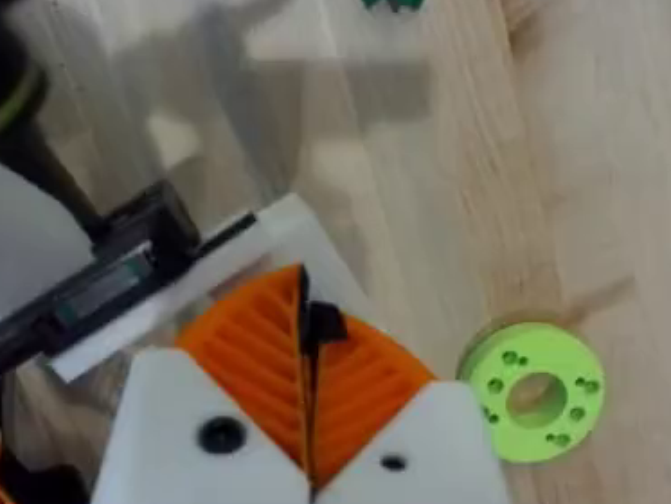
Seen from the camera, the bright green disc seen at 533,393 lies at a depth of 17 in.
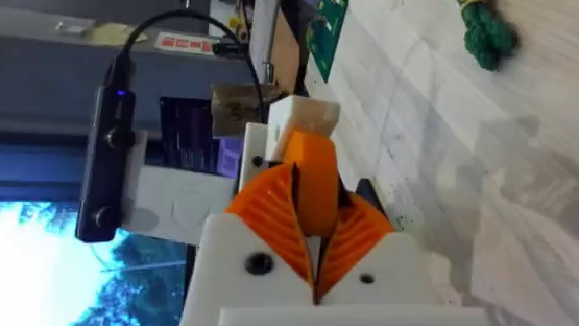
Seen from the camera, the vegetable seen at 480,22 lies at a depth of 11 in.
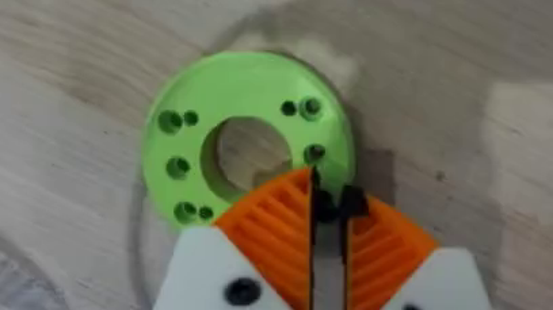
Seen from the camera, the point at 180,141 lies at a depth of 8 in.
